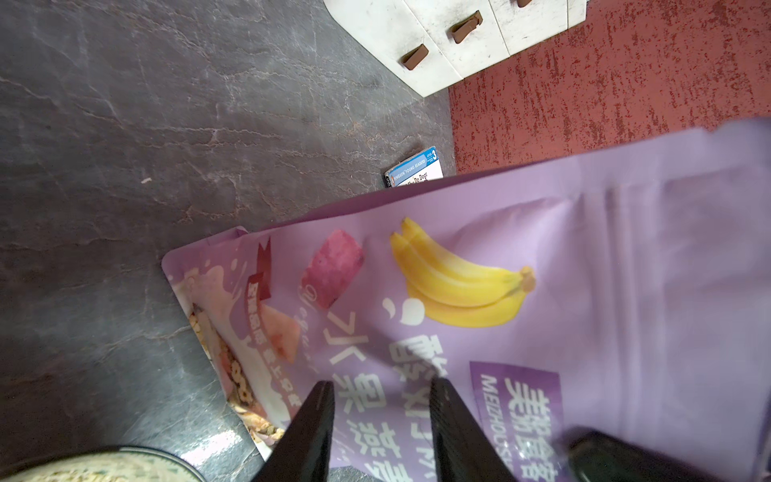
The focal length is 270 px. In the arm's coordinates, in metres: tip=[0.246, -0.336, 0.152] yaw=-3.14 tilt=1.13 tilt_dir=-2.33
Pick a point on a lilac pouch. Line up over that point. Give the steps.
Lilac pouch: at (568, 283)
Going straight down, the gripper lands at: (361, 388)
Offset right in the picture ≈ 0.000 m
Offset up in the picture ≈ 0.033 m
Picture right, in the arm's axes = (cos(yaw), sin(yaw)) = (cos(-3.14), sin(-3.14)) = (-1.000, -0.002)
Picture up, in the arm's axes = (-sin(yaw), cos(yaw)) = (0.002, -1.000)
Move = offset right × picture right + offset up × picture up = 0.000 × (-1.000, -0.002) + 0.033 × (0.002, -1.000) = (0.000, -0.033) m
New position = tip + move = (0.246, -0.336) + (0.000, -0.033) = (0.246, -0.369) m
Length of the move = √(0.000² + (-0.033)²) = 0.033 m
Lined up before the move (within 0.02 m)? 0.033 ≥ 0.02, so no
